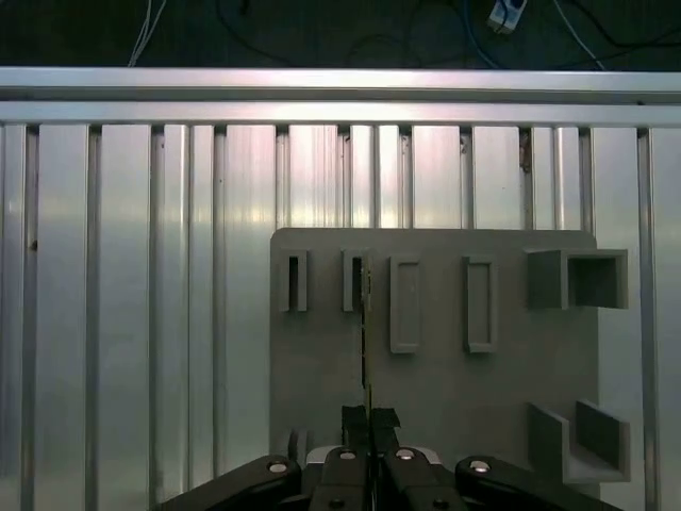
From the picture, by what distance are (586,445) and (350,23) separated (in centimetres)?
113.9

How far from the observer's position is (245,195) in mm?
270

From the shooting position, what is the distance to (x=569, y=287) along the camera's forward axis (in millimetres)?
265

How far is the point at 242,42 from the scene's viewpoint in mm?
1098

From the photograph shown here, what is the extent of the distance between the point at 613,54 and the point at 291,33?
2.892 ft

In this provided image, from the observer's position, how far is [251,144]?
271mm

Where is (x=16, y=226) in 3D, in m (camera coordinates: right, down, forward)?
(-0.205, -0.023, 0.265)

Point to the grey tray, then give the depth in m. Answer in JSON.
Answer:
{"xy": [437, 383], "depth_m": 0.261}

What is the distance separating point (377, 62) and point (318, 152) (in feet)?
3.149

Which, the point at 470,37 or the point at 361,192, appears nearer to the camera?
the point at 361,192

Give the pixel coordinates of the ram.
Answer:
(367, 340)

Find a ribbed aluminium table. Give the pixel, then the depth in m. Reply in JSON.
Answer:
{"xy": [128, 299], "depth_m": 0.265}

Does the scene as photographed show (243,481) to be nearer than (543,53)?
Yes

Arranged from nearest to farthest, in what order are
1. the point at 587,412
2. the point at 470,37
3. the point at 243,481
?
the point at 243,481 < the point at 587,412 < the point at 470,37

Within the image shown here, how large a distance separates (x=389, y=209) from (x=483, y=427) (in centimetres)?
14.9

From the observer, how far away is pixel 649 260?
0.275 metres

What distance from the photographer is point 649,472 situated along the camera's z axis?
271mm

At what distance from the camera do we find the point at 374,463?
0.400 ft

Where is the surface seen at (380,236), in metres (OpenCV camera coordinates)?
(0.026, -0.015, 0.263)

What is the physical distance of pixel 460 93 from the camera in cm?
27.5
